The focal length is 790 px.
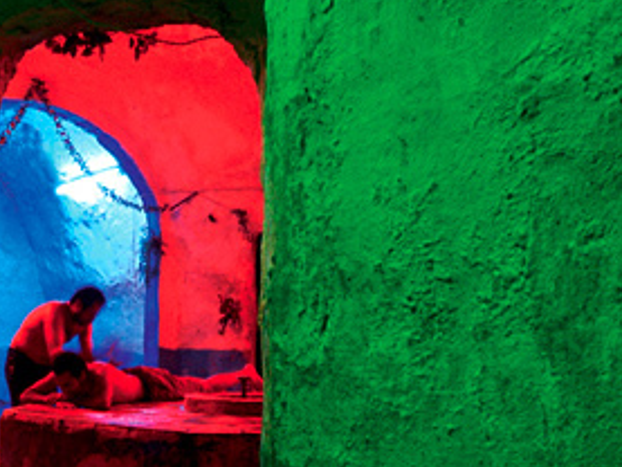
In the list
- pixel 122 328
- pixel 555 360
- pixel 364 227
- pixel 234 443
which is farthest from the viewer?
pixel 122 328

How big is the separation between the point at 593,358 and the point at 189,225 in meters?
9.62

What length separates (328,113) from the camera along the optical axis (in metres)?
1.42

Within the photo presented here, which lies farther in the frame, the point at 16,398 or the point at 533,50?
the point at 16,398

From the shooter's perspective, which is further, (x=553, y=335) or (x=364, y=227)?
(x=364, y=227)

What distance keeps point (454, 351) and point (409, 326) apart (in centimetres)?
9

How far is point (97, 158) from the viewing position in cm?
1279

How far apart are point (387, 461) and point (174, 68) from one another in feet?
29.1

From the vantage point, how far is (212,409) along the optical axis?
5.81 m

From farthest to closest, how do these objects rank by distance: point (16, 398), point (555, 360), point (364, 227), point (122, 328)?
point (122, 328) > point (16, 398) > point (364, 227) > point (555, 360)

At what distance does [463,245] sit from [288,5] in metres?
0.59

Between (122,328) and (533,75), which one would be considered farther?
(122,328)

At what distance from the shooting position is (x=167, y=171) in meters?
10.5

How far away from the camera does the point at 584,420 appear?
106 cm

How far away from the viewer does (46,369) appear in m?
7.44

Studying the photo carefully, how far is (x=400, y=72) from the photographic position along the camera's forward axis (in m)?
1.32

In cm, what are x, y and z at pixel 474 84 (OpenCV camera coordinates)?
(22, -20, 123)

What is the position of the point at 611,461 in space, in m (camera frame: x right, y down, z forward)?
(0.35, 0.28, 1.03)

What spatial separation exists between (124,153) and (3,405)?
18.2ft

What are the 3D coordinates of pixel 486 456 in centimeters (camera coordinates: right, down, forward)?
(23, 31, 113)

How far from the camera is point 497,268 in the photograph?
45.9 inches

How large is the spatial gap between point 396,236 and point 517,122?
23cm

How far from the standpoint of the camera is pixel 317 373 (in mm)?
1370
